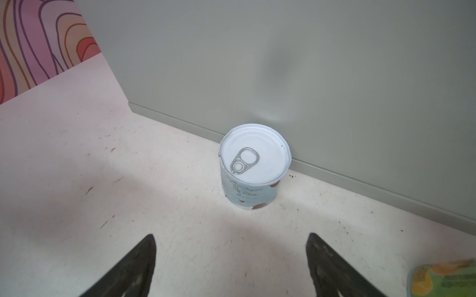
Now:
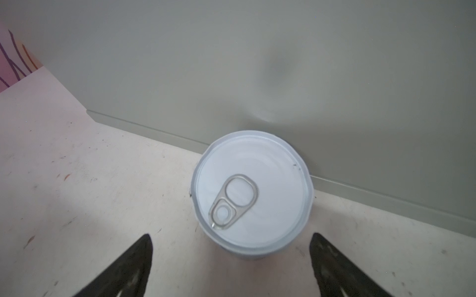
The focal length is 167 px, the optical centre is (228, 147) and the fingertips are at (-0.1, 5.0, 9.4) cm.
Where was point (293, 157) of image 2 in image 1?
[281, 141]
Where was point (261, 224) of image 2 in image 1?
[260, 173]
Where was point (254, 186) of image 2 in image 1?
[257, 154]
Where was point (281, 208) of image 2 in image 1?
[272, 166]
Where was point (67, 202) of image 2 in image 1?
[115, 166]
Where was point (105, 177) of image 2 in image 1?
[144, 152]
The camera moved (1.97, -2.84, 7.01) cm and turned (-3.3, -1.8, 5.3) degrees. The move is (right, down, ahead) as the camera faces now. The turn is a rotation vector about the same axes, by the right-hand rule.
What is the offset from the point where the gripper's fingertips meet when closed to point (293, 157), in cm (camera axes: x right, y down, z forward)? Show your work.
In image 1: (281, 141)
Lens distortion: small
Without the rotation = (281, 141) rotated by (3.3, 1.8, -5.3) degrees = (286, 126)
Disparity in y = 126 - 157 = -31 px
Pixels from centre = 126 - 147 = -21 px
Depth = (focal length * move down - pixels from centre * move ahead) / disparity = (167 * (-2.84) - (-21) * 7.01) / (-31) = (-474.28 - (-147.21)) / (-31) = -327.07 / (-31) = 10.6 cm
Right of the camera = (x - centre x) * depth / focal length = (293 - 228) * 10.6 / 167 = 4.1 cm
Down from the camera = (y - centre y) * depth / focal length = (157 - 147) * 10.6 / 167 = 0.6 cm
From the fingertips = (right, down, depth) - fingertips = (4.1, 0.6, 10.6) - (-0.1, 5.0, 9.4) = (4.2, -4.4, 1.2) cm
Between the fingers? no
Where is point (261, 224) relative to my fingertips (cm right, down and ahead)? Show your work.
In image 1: (260, 173)
Lens distortion: small
Without the rotation = (260, 173) rotated by (3.3, 1.8, -5.3) degrees = (267, 160)
Disparity in y = 160 - 224 = -64 px
Pixels from centre = 160 - 147 = 13 px
Depth = (focal length * move down - pixels from centre * move ahead) / disparity = (167 * (-2.84) - 13 * 7.01) / (-64) = (-474.28 - 91.13) / (-64) = -565.41 / (-64) = 8.8 cm
Right of the camera ≈ 1.8 cm
Down from the camera ≈ 3.8 cm
From the fingertips = (right, down, depth) - fingertips = (1.8, 3.8, 8.8) - (-0.1, 5.0, 9.4) = (1.9, -1.2, -0.6) cm
Between the fingers? maybe
